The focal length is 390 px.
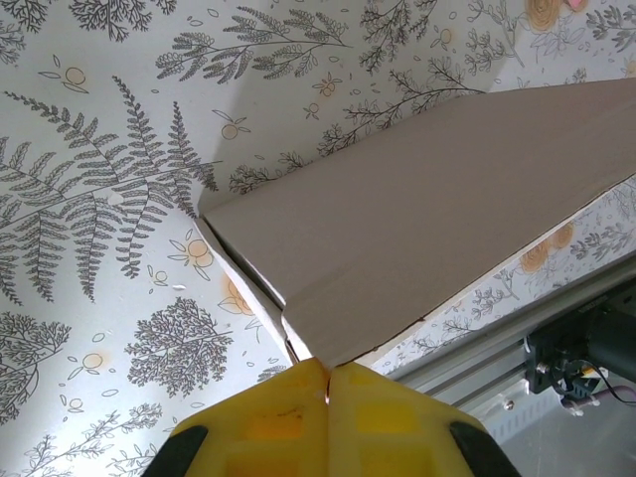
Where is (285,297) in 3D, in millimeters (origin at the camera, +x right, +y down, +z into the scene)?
(-11, 18, 120)

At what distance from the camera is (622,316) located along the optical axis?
0.393m

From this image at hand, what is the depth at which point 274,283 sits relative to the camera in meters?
0.129

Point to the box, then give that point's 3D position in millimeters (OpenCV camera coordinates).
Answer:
[427, 219], at (37, -7, 136)

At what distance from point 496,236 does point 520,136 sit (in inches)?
3.14

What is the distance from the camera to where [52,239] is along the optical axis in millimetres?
186

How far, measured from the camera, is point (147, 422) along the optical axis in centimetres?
23.0

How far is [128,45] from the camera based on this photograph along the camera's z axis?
0.181 meters

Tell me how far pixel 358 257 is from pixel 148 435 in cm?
19.3

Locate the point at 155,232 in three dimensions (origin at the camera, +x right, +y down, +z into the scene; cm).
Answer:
(-8.9, -0.4, 20.6)

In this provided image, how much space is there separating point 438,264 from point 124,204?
0.160 metres

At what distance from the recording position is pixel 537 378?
0.397 m

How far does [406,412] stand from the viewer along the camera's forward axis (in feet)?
0.227

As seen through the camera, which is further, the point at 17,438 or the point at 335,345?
the point at 17,438

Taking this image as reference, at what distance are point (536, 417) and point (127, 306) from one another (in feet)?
1.455

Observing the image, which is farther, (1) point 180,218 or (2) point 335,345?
(1) point 180,218

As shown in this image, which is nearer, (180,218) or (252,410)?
(252,410)

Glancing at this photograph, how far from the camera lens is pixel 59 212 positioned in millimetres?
184
